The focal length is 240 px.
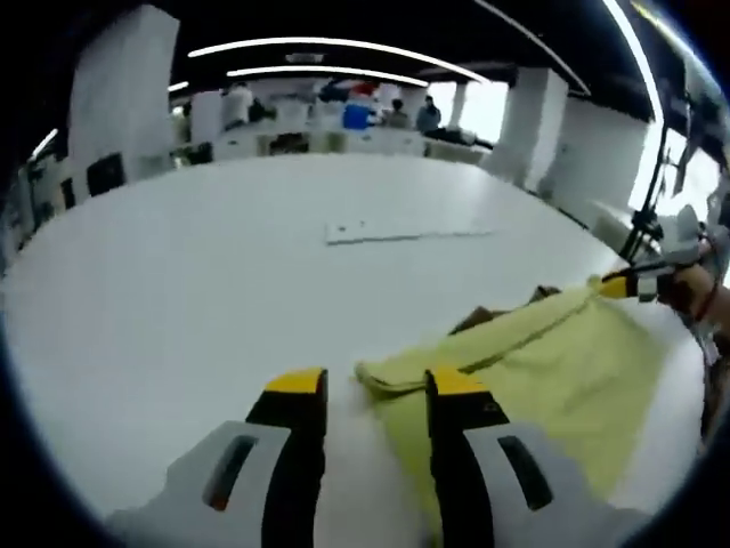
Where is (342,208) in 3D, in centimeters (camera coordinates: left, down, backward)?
(4.9, -9.2, -36.4)

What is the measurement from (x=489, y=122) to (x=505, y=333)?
5.656 meters

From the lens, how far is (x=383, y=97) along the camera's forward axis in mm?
5071

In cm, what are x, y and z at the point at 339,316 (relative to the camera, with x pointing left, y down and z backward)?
(2.8, 3.8, -18.7)

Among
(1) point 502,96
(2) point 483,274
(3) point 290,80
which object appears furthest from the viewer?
(3) point 290,80

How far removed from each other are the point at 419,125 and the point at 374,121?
1.222m

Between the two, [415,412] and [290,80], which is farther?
[290,80]

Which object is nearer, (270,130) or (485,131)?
(270,130)

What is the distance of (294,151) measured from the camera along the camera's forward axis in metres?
3.986

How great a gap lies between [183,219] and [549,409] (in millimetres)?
503

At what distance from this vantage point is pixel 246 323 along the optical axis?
167 millimetres

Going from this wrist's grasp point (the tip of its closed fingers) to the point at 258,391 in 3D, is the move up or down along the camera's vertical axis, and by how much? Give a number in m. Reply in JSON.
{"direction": "down", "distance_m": 0.026}

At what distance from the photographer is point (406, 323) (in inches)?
7.41

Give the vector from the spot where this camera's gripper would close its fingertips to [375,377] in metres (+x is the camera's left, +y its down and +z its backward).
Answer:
(-0.003, 0.013, -0.008)

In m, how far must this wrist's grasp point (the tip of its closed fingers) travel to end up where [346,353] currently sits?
0.040

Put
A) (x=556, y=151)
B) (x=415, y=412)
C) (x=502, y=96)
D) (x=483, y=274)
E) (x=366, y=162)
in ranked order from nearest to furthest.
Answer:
(x=415, y=412), (x=483, y=274), (x=366, y=162), (x=556, y=151), (x=502, y=96)

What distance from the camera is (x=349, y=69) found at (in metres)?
4.667

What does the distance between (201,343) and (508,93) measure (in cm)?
574.6

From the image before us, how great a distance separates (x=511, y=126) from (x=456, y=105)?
215.3 centimetres

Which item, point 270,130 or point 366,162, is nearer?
point 366,162

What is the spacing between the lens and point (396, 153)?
2.075 m

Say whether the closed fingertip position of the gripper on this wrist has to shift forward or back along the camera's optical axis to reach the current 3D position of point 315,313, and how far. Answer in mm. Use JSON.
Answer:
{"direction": "forward", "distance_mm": 63}

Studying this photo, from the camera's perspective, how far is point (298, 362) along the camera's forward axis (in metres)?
0.148

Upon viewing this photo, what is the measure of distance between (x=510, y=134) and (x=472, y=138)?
0.901m

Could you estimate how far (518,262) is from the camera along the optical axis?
11.48 inches

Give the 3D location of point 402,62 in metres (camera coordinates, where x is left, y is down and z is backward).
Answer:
(-0.680, -5.065, -4.352)

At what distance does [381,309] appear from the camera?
0.650 ft
